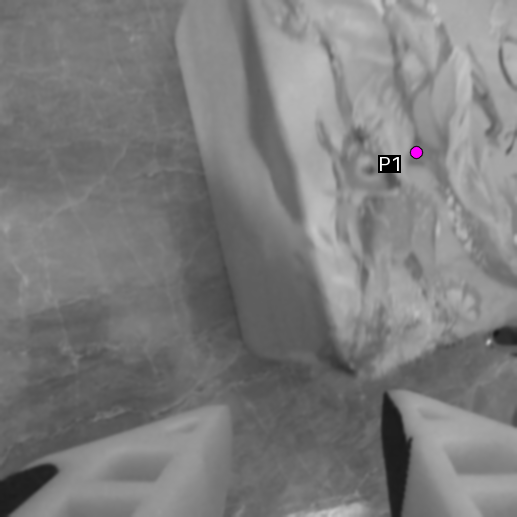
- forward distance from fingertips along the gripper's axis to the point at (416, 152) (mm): 92
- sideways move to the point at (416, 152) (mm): 41 right
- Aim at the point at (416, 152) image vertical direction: up
